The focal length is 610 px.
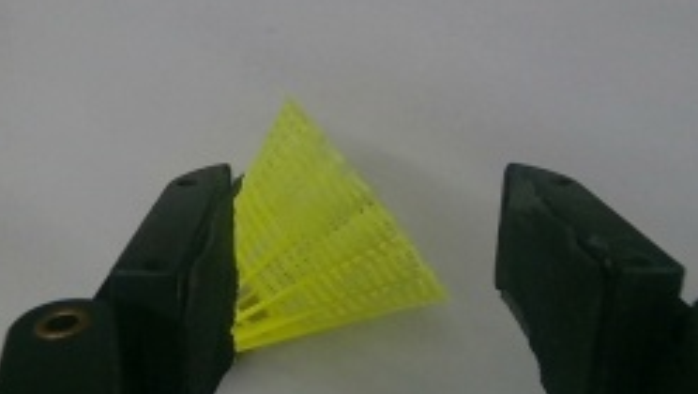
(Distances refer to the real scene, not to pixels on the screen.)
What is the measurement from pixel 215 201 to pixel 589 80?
158 mm

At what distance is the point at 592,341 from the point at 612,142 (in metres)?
0.136

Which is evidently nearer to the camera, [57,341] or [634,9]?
[57,341]

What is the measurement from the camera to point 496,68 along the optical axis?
0.688 feet

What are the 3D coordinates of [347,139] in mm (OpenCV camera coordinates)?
(-1, -19, 201)

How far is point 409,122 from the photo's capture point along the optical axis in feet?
0.665

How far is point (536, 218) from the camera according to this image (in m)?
0.092

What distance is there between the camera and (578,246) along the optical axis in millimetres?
80

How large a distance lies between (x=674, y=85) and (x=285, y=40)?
0.433 feet

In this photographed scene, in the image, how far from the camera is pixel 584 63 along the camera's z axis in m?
0.209

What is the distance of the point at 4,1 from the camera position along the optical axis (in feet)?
0.764

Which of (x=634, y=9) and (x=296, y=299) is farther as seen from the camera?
(x=634, y=9)

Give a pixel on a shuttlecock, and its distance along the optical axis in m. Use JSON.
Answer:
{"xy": [327, 249], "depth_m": 0.140}

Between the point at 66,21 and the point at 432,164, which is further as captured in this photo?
the point at 66,21

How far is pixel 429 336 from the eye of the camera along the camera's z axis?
0.175m

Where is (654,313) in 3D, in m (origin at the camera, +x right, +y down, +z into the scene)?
(0.036, 0.014, 0.074)

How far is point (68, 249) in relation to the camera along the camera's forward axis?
7.46 inches
